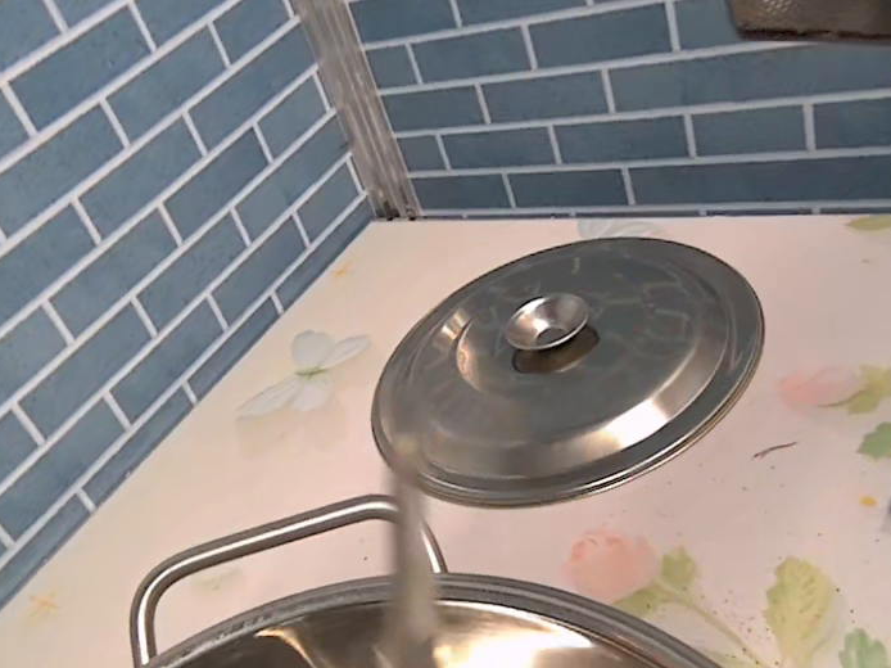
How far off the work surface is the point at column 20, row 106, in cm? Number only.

22.5

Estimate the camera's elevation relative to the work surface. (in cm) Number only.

34.6

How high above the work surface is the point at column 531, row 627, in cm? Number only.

17.1

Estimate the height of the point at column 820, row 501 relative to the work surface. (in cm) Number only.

0.0

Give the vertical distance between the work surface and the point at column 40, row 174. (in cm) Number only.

18.6

